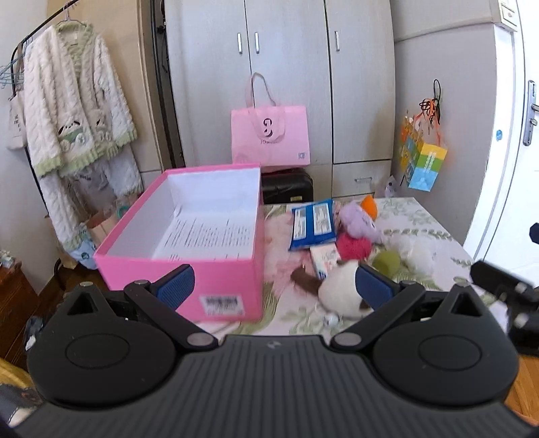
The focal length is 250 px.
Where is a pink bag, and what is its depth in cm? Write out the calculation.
Pixel: (268, 135)
Edges: (231, 121), (306, 119)
Span in pixels = √((306 − 231)² + (121 − 119)²) = 75 px
Actual span ≈ 31.1 cm
Distance = focal length × actual span / span in pixels = 250 × 31.1 / 75 = 103.7 cm
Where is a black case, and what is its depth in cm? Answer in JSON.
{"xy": [287, 186], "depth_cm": 99.1}
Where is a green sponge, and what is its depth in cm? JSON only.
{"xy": [386, 262], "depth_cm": 33.0}
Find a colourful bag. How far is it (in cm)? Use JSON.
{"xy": [423, 152], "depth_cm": 75.2}
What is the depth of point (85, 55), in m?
0.69
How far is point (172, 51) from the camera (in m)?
0.87
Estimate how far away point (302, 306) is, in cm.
31.6
